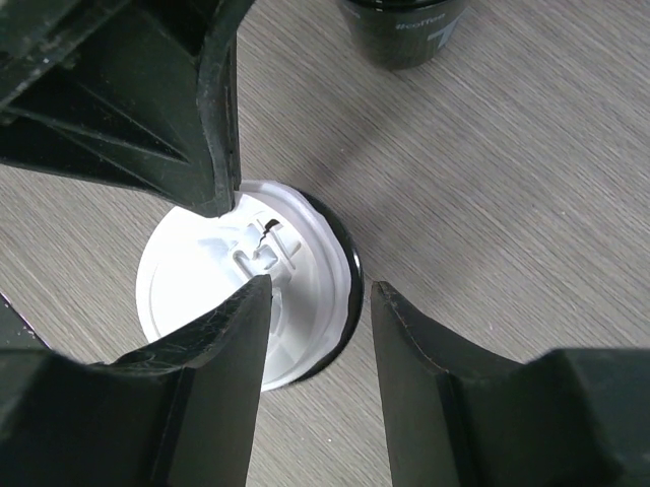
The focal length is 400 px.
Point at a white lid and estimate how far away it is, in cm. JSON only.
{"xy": [199, 259], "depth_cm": 16.0}
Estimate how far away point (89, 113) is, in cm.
9.6
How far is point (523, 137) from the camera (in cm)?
24.2
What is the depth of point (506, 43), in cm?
24.4
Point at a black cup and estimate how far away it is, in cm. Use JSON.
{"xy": [398, 35], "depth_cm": 18.9}
